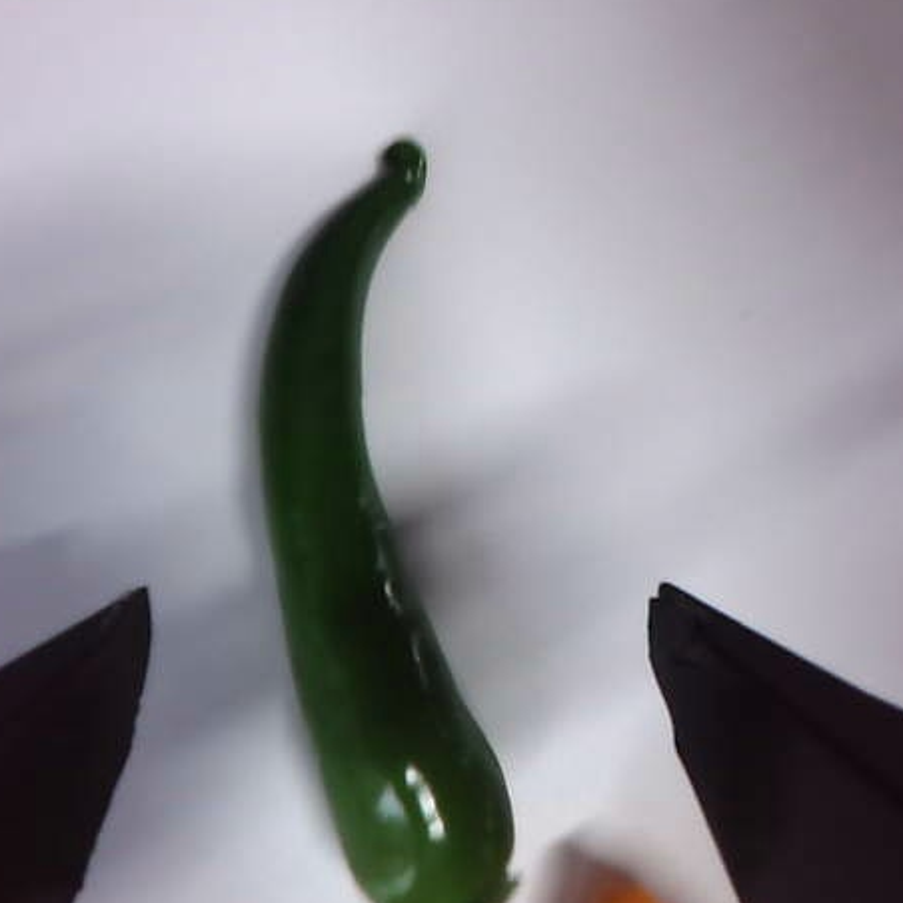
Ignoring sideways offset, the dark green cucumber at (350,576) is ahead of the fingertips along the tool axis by 4 cm.
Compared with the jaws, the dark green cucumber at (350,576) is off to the left.
